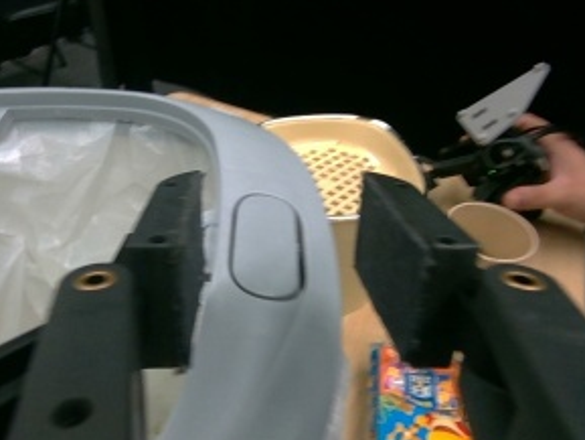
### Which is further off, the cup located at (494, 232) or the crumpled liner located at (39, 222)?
the cup

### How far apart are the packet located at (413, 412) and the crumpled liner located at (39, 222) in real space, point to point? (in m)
0.274 m

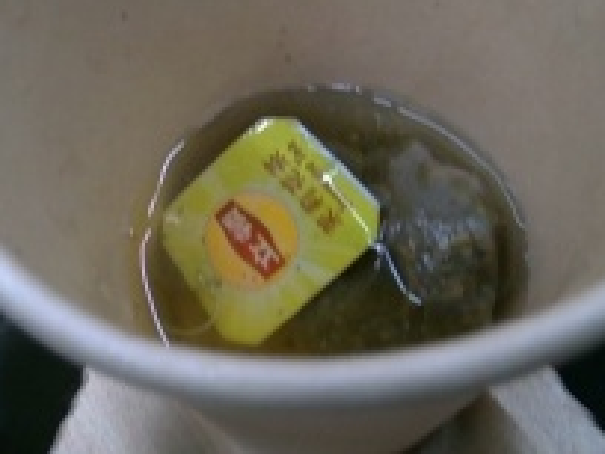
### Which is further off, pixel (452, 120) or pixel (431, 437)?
pixel (431, 437)

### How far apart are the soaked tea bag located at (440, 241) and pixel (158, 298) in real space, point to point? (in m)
0.040 m

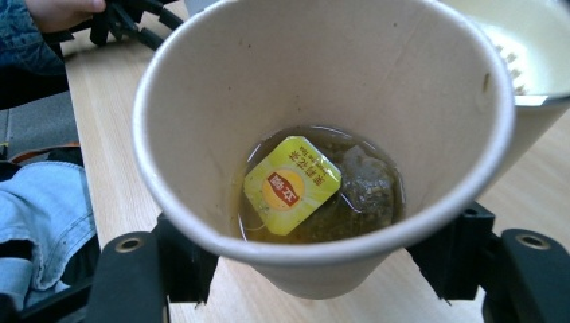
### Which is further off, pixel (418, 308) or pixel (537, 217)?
pixel (537, 217)

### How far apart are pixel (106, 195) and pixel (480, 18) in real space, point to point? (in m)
0.335 m

